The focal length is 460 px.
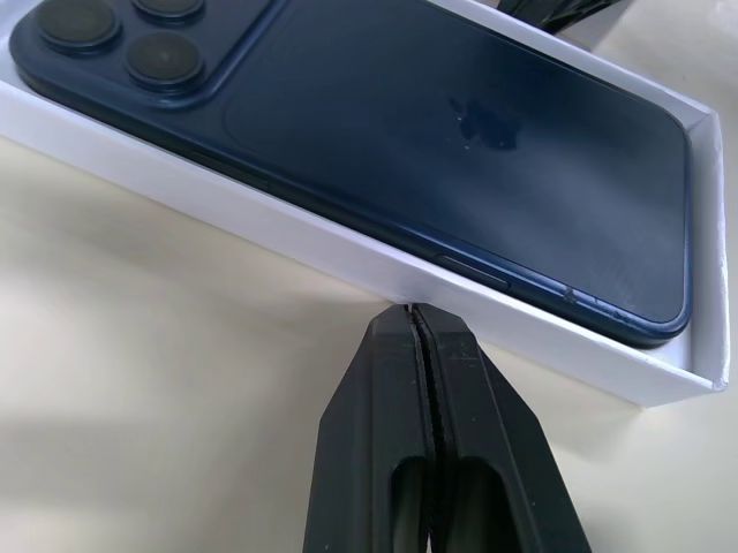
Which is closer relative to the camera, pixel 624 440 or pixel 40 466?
pixel 40 466

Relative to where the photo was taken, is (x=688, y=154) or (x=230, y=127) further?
(x=688, y=154)

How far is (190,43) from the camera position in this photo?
0.310 ft

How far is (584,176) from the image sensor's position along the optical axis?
11.0 cm

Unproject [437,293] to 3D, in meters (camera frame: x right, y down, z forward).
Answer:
(0.014, 0.003, 0.093)

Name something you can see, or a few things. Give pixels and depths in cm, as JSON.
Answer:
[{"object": "white box", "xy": [346, 259], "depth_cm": 9.5}]

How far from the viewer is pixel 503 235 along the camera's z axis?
9.5cm

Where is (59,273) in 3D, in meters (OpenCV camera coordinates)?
(-0.065, -0.001, 0.094)

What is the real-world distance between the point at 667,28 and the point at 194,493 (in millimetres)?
240

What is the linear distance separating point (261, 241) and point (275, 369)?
2.8cm

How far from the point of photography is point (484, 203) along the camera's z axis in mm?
97

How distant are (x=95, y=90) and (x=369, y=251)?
0.06 metres

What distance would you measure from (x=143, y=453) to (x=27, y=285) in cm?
4.3

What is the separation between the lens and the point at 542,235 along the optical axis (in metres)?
0.10

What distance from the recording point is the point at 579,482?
10.1 cm

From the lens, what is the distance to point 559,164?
4.36 inches

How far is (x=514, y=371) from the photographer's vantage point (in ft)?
0.34
